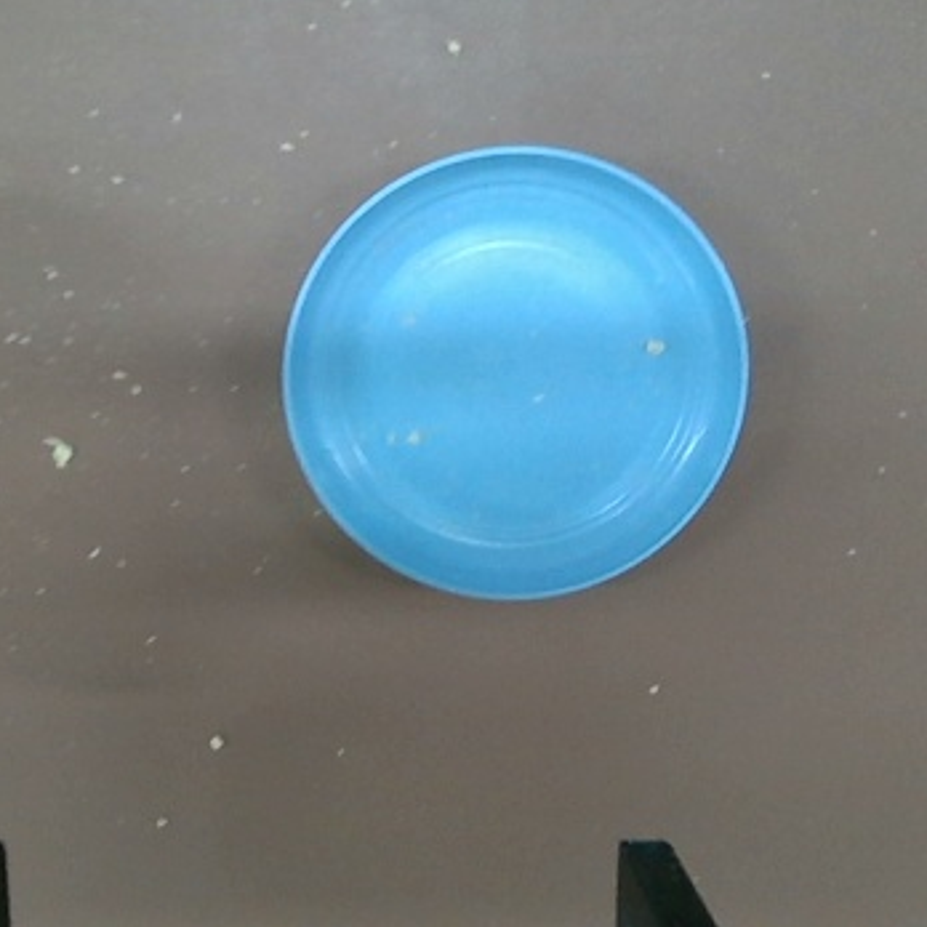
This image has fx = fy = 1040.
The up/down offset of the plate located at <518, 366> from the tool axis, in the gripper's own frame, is 83 millimeters up.
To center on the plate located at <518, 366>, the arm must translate right.
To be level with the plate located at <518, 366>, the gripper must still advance 305 millimeters.
